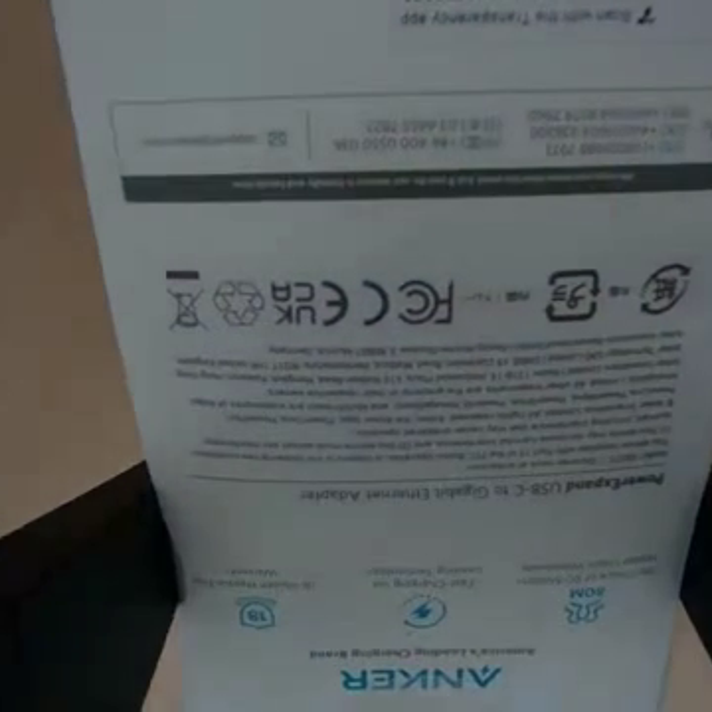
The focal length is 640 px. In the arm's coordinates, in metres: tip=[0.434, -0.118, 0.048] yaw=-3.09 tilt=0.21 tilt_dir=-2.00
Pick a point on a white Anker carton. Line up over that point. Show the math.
White Anker carton: at (438, 356)
Going straight down, the gripper lands at: (420, 475)
Offset right in the image ≈ -0.004 m
Offset up in the image ≈ 0.025 m
Image right, in the arm's axes = (cos(yaw), sin(yaw)) = (cos(-3.09), sin(-3.09)) = (-0.999, -0.052)
Image up, in the arm's axes = (-sin(yaw), cos(yaw)) = (0.052, -0.999)
Move = offset right · image right + offset up · image up = -0.004 · (-0.999, -0.052) + 0.025 · (0.052, -0.999) = (0.005, -0.025) m
Goal = tip + move = (0.434, -0.118) + (0.005, -0.025) = (0.439, -0.143) m
Distance to move = √(0.005² + (-0.025)²) = 0.025 m
Already lined up (within 0.02 m)? 0.025 ≥ 0.02, so no
